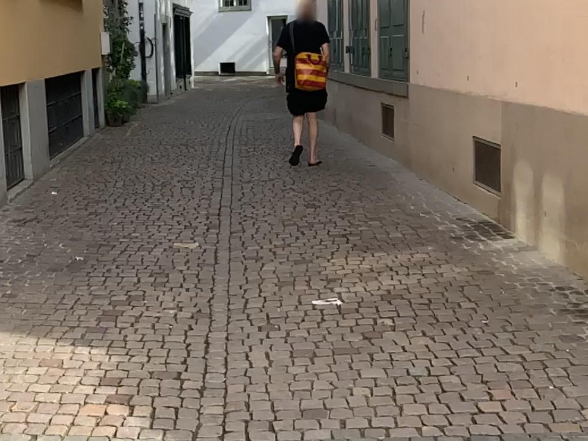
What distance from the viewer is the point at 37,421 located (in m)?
3.59

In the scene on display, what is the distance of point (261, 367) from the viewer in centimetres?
425

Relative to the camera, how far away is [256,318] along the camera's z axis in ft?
16.3

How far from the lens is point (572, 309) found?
4993mm

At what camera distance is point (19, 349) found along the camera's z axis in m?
4.39

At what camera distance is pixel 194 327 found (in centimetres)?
483

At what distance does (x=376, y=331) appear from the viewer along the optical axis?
15.5 ft

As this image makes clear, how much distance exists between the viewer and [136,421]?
12.0 feet
